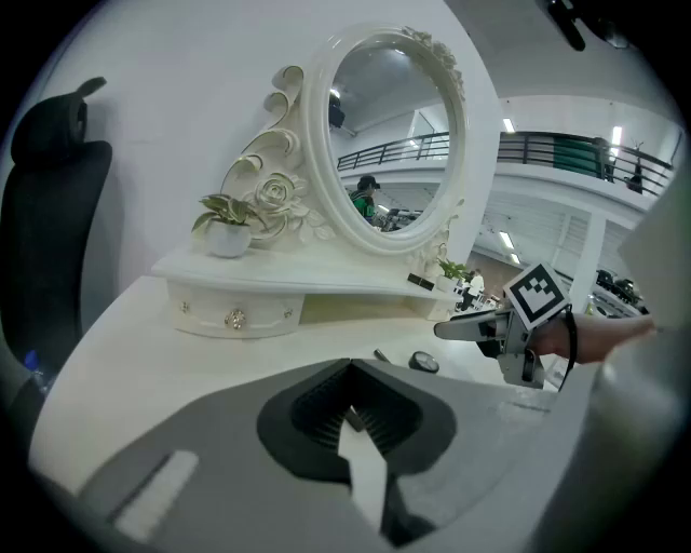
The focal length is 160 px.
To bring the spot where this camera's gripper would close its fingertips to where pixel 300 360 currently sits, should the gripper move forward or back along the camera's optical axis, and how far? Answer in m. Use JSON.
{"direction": "forward", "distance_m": 0.082}

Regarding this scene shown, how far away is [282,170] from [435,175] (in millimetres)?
3732

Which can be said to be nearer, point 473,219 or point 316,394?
point 316,394

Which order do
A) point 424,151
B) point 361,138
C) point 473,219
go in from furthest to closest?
1. point 361,138
2. point 424,151
3. point 473,219

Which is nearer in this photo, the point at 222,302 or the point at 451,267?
the point at 222,302

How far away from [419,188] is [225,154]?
13.058 ft

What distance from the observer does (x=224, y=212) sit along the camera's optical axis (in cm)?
15.5

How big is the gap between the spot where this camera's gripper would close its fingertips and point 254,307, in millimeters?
136

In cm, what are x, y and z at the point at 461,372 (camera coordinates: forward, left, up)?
(25.2, -22.3, -18.2)

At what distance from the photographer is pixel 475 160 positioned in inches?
17.47

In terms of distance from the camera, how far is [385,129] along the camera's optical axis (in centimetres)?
362.8

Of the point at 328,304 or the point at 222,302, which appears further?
the point at 328,304

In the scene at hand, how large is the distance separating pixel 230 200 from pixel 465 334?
0.344 meters

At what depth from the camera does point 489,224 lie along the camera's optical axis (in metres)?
3.274

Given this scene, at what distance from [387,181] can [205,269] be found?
4427 mm

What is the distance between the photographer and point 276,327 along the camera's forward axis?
0.680 ft

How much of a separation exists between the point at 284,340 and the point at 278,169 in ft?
0.876

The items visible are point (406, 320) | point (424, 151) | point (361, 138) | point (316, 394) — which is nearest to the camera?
point (316, 394)

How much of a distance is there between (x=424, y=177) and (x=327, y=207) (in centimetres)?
376.1

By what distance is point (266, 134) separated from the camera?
18.8 cm

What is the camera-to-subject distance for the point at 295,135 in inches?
8.11

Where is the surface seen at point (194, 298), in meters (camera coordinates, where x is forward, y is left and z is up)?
(0.141, 0.166, -0.022)

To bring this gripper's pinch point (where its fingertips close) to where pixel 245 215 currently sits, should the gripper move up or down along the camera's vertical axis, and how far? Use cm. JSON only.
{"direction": "up", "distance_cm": 12.0}

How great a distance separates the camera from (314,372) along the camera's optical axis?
8.5cm

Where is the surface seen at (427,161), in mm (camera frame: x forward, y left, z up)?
(2914, -1765, 2563)

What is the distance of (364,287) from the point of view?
0.261m

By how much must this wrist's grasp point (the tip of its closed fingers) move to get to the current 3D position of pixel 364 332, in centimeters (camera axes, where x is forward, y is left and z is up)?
(18.9, -2.6, -4.9)
